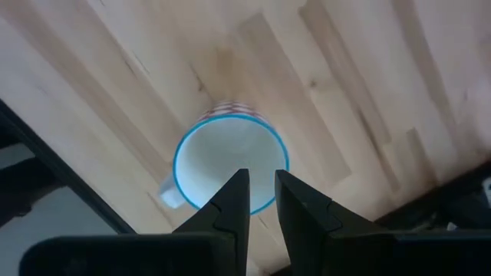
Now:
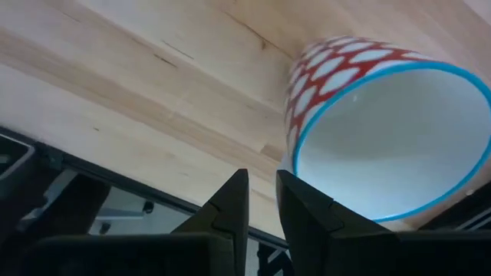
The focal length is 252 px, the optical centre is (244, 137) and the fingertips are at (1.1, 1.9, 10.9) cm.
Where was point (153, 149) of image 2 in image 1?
[84, 126]
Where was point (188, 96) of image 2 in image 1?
[133, 98]
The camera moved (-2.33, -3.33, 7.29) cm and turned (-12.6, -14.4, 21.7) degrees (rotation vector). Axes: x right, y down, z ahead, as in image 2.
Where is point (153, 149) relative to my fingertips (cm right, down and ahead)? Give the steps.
Same point in image 1: (84, 126)
Lens distortion: small
Without the rotation = (84, 126) rotated by (12.6, 14.4, -21.7) degrees = (157, 118)
Disparity in y = 118 − 149 = -31 px
Pixels from centre = 118 − 137 = -19 px
Depth = (focal length × move down − pixels from centre × move ahead) / disparity = (252 × (-3.33) − (-19) × 7.29) / (-31) = (-839.16 − (-138.51)) / (-31) = -700.65 / (-31) = 22.6 cm
Right of the camera = (x − centre x) × depth / focal length = (153 − 244) × 22.6 / 252 = -8.2 cm
Down from the camera = (y − centre y) × depth / focal length = (149 − 137) × 22.6 / 252 = 1.1 cm
From the fingertips = (right, down, depth) − fingertips = (-8.2, 1.1, 22.6) − (1.1, 1.9, 10.9) = (-9.3, -0.8, 11.7) cm
Would the fingertips close on that exact spot? no
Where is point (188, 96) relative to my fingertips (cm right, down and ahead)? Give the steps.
Same point in image 1: (133, 98)
Lens distortion: small
Without the rotation = (133, 98) rotated by (12.6, 14.4, -21.7) degrees = (182, 77)
Disparity in y = 77 − 96 = -19 px
Pixels from centre = 77 − 137 = -60 px
Depth = (focal length × move down − pixels from centre × move ahead) / disparity = (252 × (-3.33) − (-60) × 7.29) / (-19) = (-839.16 − (-437.4)) / (-19) = -401.76 / (-19) = 21.1 cm
Right of the camera = (x − centre x) × depth / focal length = (188 − 244) × 21.1 / 252 = -4.7 cm
Down from the camera = (y − centre y) × depth / focal length = (96 − 137) × 21.1 / 252 = -3.4 cm
From the fingertips = (right, down, depth) − fingertips = (-4.7, -3.4, 21.1) − (1.1, 1.9, 10.9) = (-5.8, -5.3, 10.2) cm
Would the fingertips close on that exact spot? no
